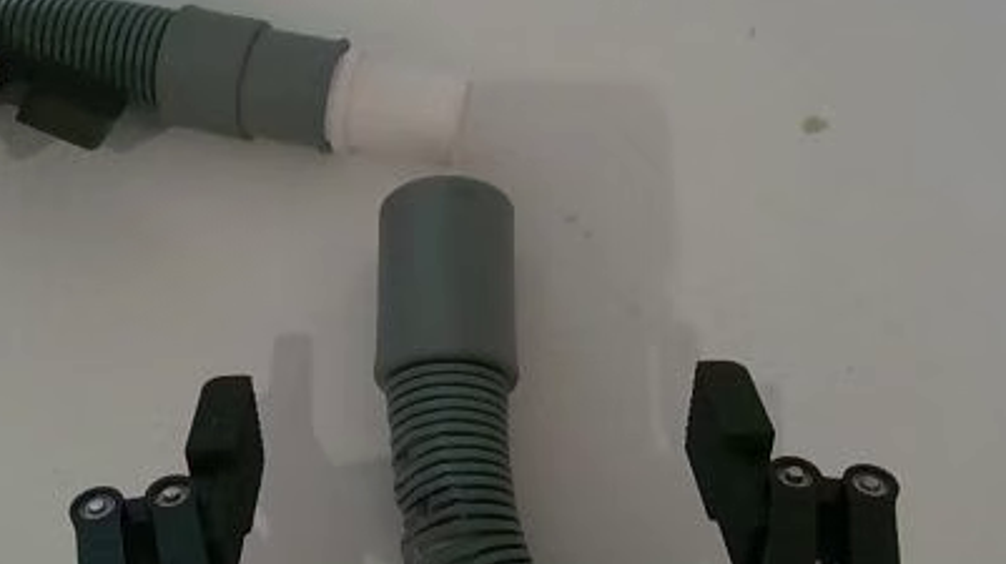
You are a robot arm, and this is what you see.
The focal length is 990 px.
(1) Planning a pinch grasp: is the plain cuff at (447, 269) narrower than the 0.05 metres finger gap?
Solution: yes
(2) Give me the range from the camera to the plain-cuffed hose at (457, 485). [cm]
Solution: 14.9 centimetres
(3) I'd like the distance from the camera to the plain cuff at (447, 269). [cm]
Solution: 16.7 centimetres
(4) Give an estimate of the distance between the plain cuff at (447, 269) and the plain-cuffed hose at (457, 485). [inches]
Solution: 1.5 inches
